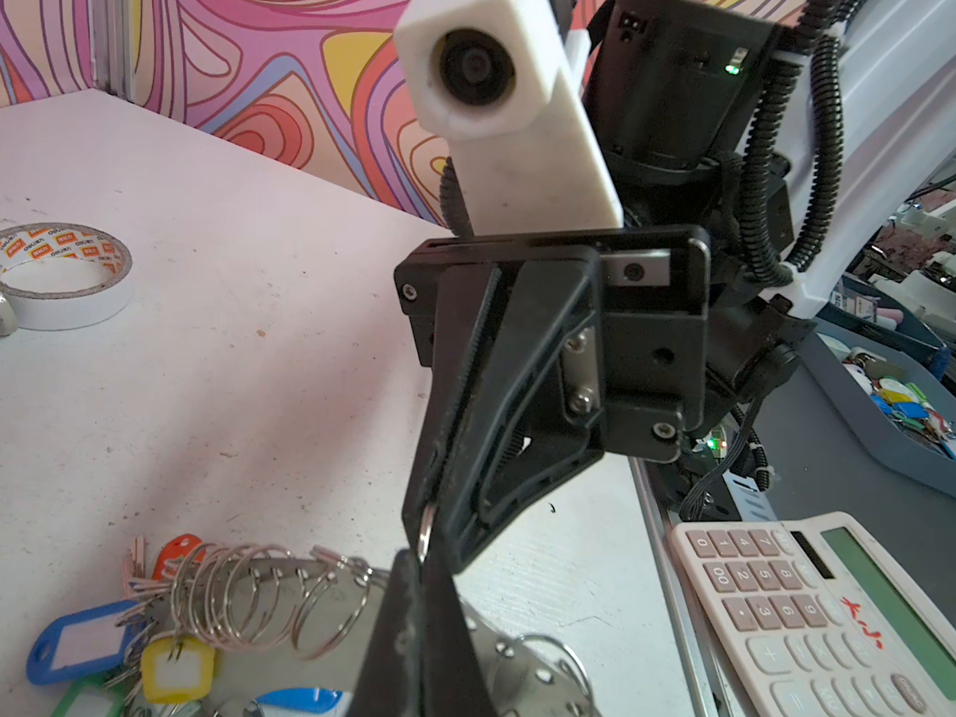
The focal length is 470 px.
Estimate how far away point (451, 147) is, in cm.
14.8
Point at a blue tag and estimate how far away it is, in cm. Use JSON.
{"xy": [82, 645], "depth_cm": 18.4}
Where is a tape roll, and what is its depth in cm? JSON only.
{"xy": [60, 268], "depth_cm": 35.4}
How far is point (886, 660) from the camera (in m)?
0.28
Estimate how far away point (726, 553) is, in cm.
32.3
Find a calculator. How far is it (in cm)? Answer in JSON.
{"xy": [850, 656], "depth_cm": 28.1}
